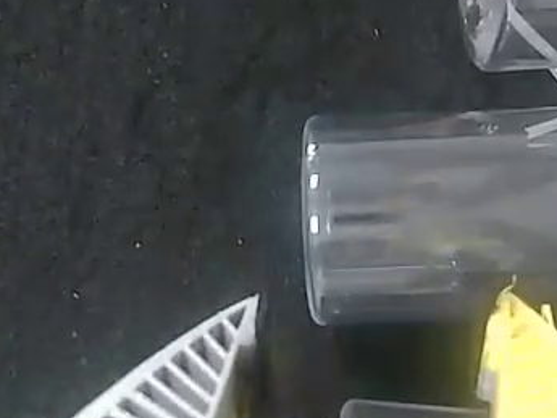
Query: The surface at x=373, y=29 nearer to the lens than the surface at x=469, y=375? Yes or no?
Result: No.
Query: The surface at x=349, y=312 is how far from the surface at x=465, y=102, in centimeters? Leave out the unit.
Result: 7
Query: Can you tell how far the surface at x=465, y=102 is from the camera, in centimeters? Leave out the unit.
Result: 18
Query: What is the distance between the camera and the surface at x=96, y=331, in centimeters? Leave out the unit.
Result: 18
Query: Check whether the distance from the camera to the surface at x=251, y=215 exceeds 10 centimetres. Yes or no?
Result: Yes.
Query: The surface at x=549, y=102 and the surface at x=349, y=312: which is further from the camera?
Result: surface at x=549, y=102
